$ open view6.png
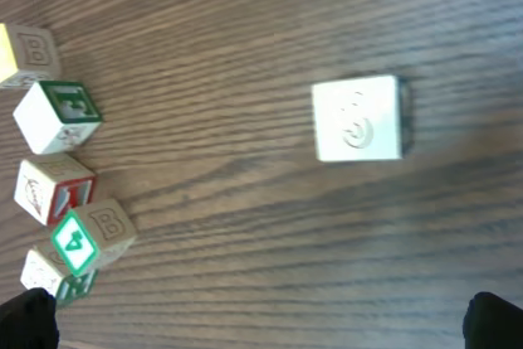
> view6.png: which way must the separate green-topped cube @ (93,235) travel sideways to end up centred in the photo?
right
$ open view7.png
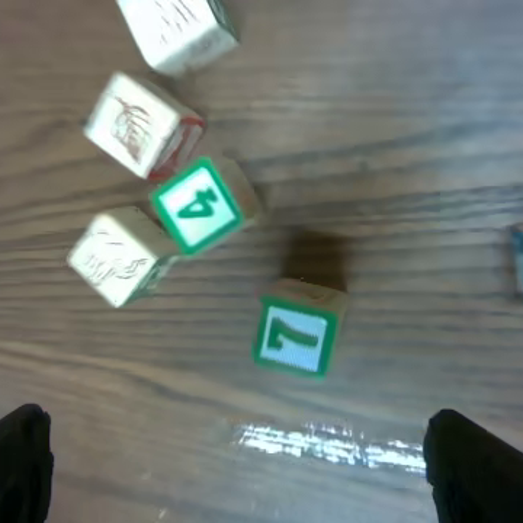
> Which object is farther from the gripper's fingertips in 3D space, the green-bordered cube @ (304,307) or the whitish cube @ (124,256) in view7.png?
whitish cube
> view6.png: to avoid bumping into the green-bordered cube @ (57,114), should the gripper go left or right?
right
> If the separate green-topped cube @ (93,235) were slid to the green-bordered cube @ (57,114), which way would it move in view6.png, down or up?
up
